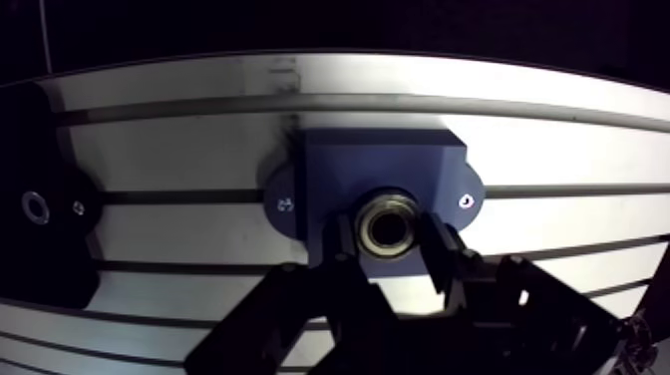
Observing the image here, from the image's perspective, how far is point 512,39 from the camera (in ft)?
0.558

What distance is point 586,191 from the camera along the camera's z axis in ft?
0.700

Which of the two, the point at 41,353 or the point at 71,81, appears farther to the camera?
the point at 41,353

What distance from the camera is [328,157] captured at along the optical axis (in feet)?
0.547

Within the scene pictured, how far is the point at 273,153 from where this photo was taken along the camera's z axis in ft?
0.627

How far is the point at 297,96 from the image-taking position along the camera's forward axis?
0.184 meters

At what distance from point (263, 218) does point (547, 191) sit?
177 millimetres

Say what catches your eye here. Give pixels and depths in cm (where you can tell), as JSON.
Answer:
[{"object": "metal ring bearing", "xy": [390, 221]}, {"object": "blue housing", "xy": [340, 175], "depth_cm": 17.0}]

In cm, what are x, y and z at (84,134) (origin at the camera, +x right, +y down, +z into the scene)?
(-13.1, -3.2, 18.2)

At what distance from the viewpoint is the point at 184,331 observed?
0.249 meters

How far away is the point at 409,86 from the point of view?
178 millimetres

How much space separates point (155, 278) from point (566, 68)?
282 mm

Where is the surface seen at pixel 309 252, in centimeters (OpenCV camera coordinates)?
(-0.5, 3.0, 18.7)

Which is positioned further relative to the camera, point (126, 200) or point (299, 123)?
point (126, 200)

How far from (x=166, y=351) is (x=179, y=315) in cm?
4.7

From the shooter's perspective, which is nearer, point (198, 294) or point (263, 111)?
point (263, 111)

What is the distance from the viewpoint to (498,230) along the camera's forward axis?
0.719 feet

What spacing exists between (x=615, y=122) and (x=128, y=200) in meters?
0.312
